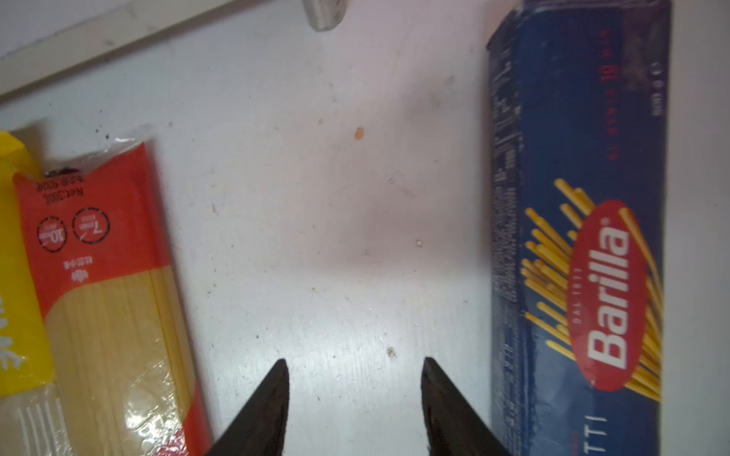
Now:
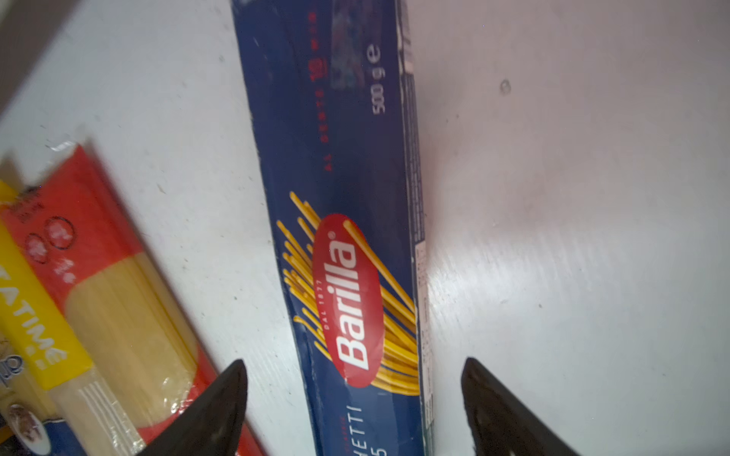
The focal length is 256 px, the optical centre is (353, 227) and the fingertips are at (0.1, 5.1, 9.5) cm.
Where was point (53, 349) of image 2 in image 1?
[7, 352]
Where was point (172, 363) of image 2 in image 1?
[165, 395]
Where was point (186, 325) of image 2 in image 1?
[190, 355]
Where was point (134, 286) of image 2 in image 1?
[153, 301]
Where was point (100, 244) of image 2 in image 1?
[132, 247]
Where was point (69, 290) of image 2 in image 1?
[71, 289]
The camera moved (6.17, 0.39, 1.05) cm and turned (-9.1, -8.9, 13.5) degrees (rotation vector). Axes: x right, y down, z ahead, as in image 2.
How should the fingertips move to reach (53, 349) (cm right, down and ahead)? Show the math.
Same point in image 1: (7, 352)
Lens distortion: small
Corrected for the turn = (7, 352) rotated by (9.1, 8.9, -13.5) degrees = (143, 346)
Parallax in x = 143 - 53 = 90 px
Pixels from centre = 143 - 353 = -210 px
Depth = (focal length × move right - pixels from centre × move ahead) / parallax = (256 × 6.17 - (-210) × 1.05) / 90 = (1579.52 - (-220.5)) / 90 = 1800.02 / 90 = 20.0 cm
Right of the camera ≈ -23.6 cm
Down from the camera ≈ 8.9 cm
From the fingertips = (right, down, depth) - fingertips = (-23.6, 8.9, 20.0) - (0.1, 5.1, 9.5) = (-23.7, 3.8, 10.5) cm
If I closed now, would that point be between the fingertips? no
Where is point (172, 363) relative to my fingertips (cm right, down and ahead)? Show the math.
Same point in image 1: (165, 395)
Lens distortion: small
Corrected for the turn = (165, 395) rotated by (9.1, 8.9, -13.5) degrees = (265, 359)
Parallax in x = 265 - 172 = 93 px
Pixels from centre = 265 - 353 = -88 px
Depth = (focal length × move right - pixels from centre × move ahead) / parallax = (256 × 6.17 - (-88) × 1.05) / 93 = (1579.52 - (-92.4)) / 93 = 1671.92 / 93 = 18.0 cm
Right of the camera ≈ -12.8 cm
Down from the camera ≈ 8.9 cm
From the fingertips = (right, down, depth) - fingertips = (-12.8, 8.9, 18.0) - (0.1, 5.1, 9.5) = (-12.9, 3.8, 8.5) cm
If I closed now, would that point be between the fingertips? no
